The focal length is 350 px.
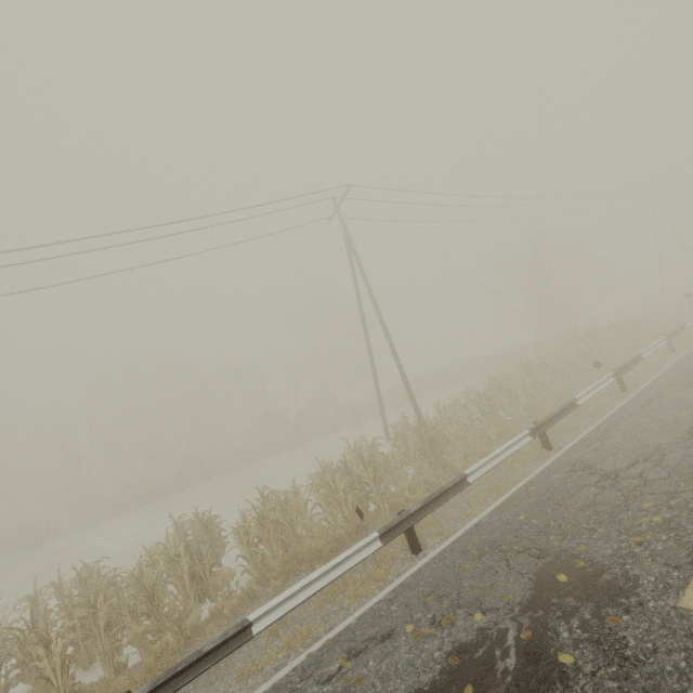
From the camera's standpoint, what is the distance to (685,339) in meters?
15.9

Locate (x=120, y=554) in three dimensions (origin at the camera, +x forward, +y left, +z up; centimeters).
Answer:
(1716, 1118, -1032)

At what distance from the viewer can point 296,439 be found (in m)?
29.5

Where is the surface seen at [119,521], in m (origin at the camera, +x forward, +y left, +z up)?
(25.75, 16.86, -13.00)

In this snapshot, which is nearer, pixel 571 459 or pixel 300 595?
pixel 300 595

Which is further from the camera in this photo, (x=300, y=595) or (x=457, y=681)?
(x=300, y=595)

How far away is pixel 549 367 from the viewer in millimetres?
16094

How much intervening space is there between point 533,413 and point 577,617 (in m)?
10.0

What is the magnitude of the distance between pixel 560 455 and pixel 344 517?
223 inches

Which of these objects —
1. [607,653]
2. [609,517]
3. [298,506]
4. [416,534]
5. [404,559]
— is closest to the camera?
[607,653]

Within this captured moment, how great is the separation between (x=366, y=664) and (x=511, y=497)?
452 centimetres

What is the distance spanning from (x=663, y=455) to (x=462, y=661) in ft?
18.8

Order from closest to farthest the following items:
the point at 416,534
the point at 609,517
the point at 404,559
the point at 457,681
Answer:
the point at 457,681, the point at 609,517, the point at 404,559, the point at 416,534

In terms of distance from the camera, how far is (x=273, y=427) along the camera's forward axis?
33.8 meters

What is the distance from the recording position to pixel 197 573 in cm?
877

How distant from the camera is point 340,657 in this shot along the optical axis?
482 cm

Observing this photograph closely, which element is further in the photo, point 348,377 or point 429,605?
point 348,377

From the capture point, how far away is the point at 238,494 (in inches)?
816
